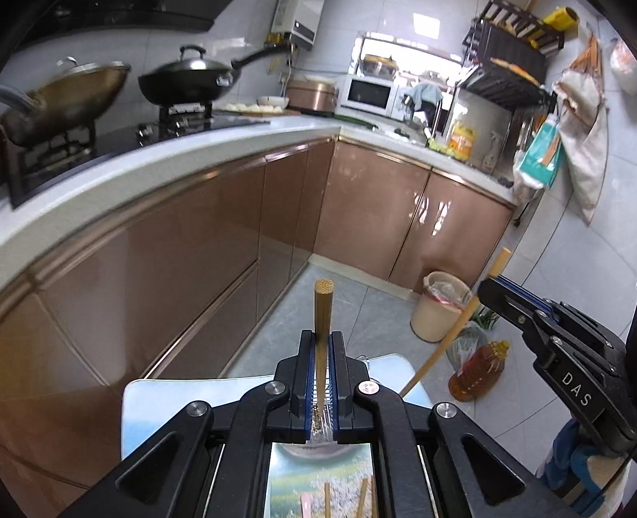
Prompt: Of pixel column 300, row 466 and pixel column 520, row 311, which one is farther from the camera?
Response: pixel column 300, row 466

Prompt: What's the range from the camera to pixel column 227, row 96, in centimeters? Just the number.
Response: 101.9

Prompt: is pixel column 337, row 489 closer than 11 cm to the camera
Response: No

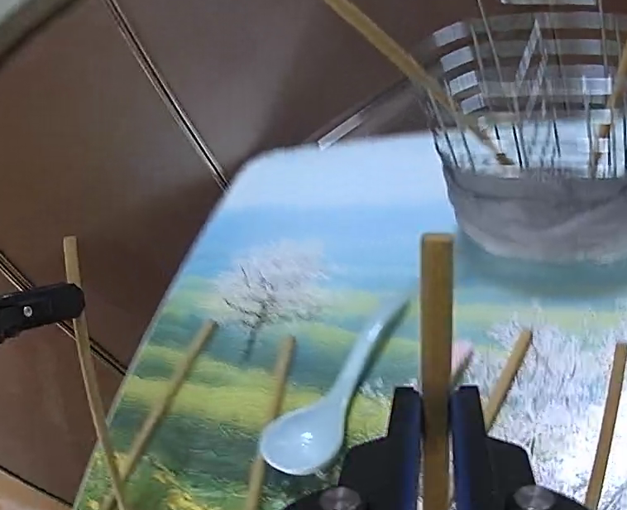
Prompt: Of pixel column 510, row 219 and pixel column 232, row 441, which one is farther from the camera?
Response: pixel column 232, row 441

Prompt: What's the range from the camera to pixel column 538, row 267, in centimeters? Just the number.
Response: 32.1

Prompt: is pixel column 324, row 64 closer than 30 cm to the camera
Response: No

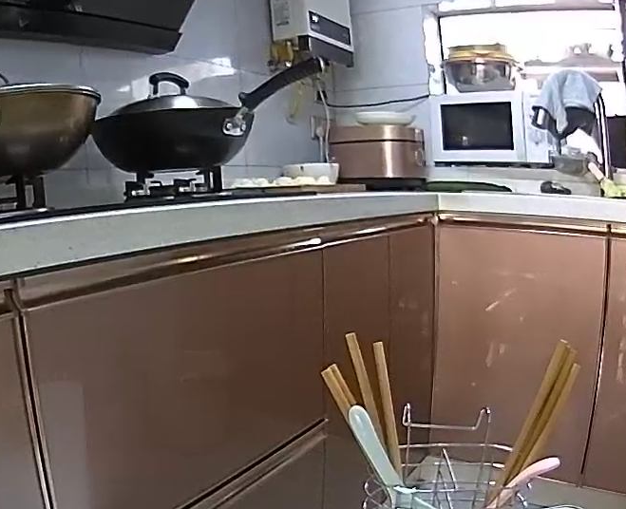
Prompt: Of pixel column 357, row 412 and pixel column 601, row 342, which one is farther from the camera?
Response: pixel column 601, row 342

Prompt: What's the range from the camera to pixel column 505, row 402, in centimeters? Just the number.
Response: 143.8

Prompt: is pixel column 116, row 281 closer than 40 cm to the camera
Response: No

